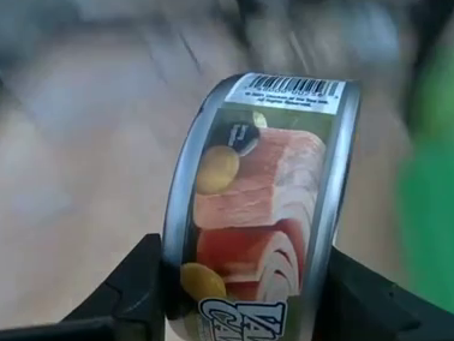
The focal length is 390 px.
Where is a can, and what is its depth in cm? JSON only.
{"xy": [261, 169], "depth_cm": 8.2}
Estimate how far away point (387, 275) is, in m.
0.25
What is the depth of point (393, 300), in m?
0.07
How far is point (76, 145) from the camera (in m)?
0.38
